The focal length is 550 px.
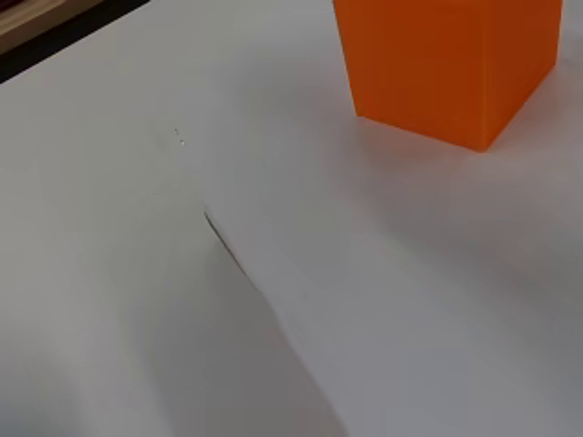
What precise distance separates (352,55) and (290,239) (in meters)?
0.120

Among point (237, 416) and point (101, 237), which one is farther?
point (101, 237)

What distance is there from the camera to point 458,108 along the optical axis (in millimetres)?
311

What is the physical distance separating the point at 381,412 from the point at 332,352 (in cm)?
3.7

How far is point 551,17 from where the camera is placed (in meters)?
0.320

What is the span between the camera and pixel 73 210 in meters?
0.382

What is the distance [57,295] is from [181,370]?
0.349 ft

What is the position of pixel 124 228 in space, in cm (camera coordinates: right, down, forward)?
(-10.9, 0.6, 35.7)

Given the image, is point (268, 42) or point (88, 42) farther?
point (88, 42)

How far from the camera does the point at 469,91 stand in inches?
11.77

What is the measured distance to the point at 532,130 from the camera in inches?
12.65

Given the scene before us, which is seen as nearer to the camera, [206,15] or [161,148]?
[161,148]

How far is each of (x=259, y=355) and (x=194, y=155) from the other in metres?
0.170

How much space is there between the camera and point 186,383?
272 mm

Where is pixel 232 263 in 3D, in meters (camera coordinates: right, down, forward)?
(-0.035, 0.025, 0.314)

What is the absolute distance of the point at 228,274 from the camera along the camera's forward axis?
31.0 centimetres

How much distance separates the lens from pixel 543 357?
235 millimetres

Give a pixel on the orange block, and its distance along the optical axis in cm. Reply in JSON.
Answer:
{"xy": [454, 62], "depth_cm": 29.2}
